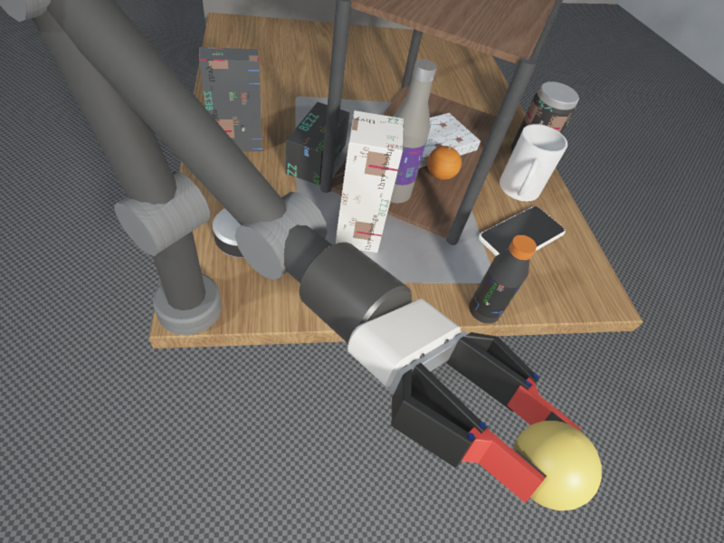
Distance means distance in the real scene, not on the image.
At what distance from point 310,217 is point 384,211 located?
0.743ft

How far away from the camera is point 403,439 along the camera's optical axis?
1226mm

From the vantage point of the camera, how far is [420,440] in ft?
1.035

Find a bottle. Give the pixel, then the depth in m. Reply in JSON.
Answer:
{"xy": [414, 128], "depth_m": 0.690}

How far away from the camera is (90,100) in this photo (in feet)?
1.278

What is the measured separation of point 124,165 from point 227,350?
959mm

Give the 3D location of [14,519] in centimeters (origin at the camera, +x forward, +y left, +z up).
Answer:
(100.5, 74.9, -53.2)

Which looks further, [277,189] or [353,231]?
[277,189]

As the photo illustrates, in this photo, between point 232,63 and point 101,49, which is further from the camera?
point 232,63

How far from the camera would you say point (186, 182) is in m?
0.477

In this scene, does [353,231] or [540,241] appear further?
[540,241]

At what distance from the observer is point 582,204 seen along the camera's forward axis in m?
1.940

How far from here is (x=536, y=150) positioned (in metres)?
0.784

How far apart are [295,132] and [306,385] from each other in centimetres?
74.2

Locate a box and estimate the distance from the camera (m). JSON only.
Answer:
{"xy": [311, 144], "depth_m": 0.768}

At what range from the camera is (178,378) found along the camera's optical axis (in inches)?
49.05

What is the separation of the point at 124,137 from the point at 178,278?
6.97 inches

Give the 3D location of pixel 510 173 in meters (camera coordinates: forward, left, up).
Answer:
(0.845, -0.269, 0.178)

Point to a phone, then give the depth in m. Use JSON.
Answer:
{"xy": [522, 224], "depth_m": 0.810}

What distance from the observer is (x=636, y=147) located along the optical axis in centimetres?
226.7

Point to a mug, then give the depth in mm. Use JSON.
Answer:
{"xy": [532, 162], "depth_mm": 787}
